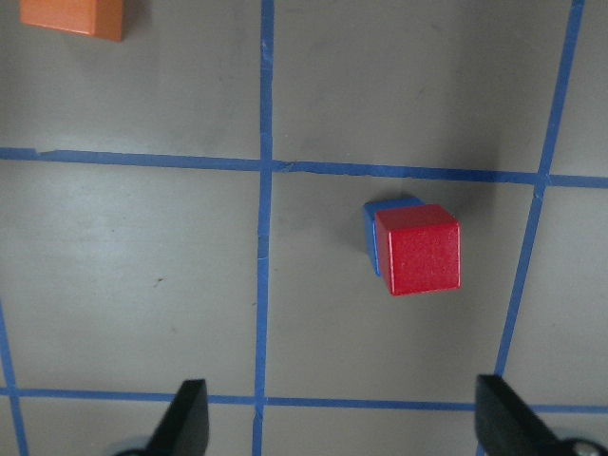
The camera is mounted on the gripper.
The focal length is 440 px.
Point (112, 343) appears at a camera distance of 16.6 in.
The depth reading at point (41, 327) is 16.3 in.
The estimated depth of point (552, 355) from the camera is 17.1 in.
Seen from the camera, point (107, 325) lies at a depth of 16.3 in.
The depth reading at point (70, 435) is 17.9 in.
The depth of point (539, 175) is 14.9 in.
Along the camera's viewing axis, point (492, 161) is 14.7 in out.
